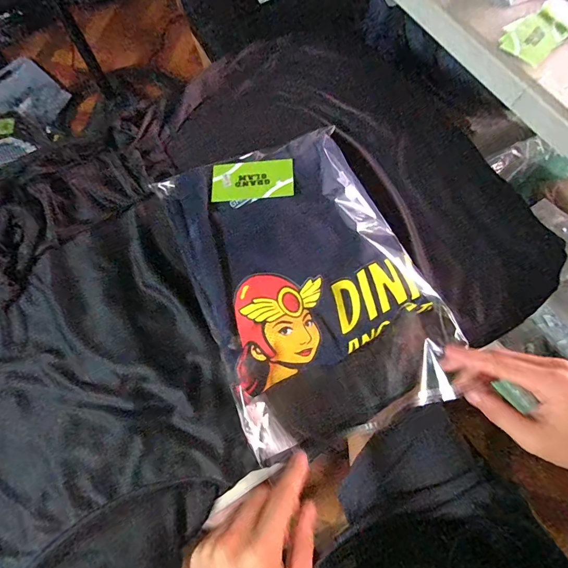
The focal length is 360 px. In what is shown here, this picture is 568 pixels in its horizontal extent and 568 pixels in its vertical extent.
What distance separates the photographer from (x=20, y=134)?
48.35 inches

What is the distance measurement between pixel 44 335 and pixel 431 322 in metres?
0.407

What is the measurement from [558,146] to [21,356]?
656 mm

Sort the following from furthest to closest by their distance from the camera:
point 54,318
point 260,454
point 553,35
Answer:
point 553,35
point 54,318
point 260,454

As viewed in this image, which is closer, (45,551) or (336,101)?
(45,551)

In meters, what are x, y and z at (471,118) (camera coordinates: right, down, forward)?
(0.418, -0.369, 0.803)

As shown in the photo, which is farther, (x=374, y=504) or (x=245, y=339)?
(x=374, y=504)

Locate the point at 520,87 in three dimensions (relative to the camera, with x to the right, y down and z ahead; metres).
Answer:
(0.290, -0.241, 0.442)

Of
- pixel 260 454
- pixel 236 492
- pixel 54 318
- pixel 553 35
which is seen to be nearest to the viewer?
pixel 260 454

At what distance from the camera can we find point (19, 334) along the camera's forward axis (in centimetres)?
38.7

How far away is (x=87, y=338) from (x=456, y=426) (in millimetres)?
461

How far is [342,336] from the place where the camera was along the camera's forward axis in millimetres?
353

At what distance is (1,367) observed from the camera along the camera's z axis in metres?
0.374

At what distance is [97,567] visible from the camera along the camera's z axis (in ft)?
1.060

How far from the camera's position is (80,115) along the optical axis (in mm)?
1339

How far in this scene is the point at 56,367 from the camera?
371 mm

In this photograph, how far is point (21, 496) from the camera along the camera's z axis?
326mm

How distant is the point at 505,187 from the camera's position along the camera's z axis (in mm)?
455

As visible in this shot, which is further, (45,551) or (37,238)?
(37,238)

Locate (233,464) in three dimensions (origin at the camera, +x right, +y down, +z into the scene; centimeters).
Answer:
(-5.0, 17.6, 35.2)

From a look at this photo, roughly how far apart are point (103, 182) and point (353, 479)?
0.499m

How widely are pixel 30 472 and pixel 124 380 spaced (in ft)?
0.364

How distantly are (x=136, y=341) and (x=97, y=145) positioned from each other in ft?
0.860
